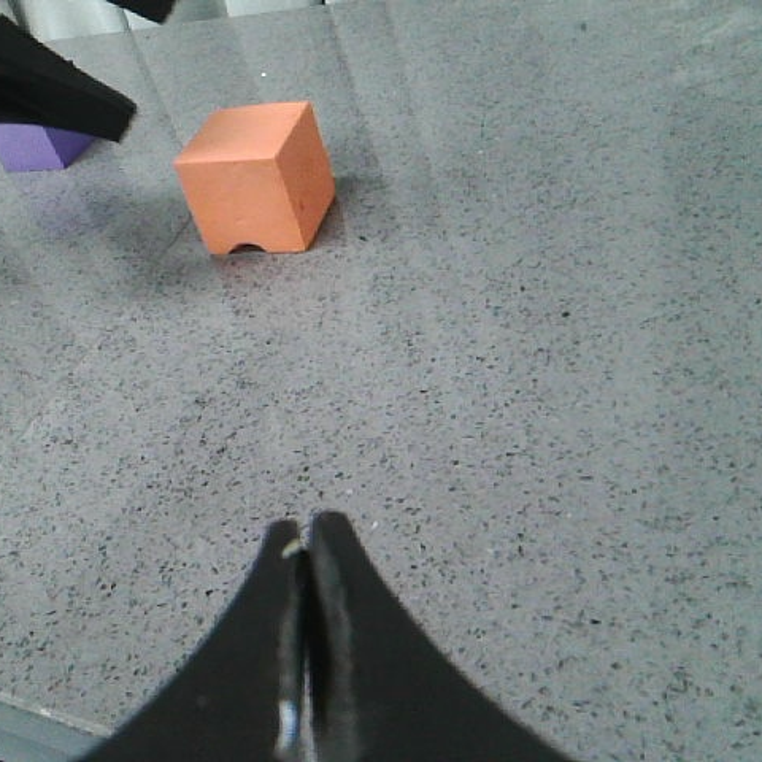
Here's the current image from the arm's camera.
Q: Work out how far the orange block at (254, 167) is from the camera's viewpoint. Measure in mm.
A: 402 mm.
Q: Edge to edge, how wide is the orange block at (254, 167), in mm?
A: 86 mm.
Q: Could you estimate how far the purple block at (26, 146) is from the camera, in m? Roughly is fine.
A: 0.59 m.
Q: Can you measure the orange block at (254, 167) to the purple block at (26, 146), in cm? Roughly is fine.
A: 27 cm.
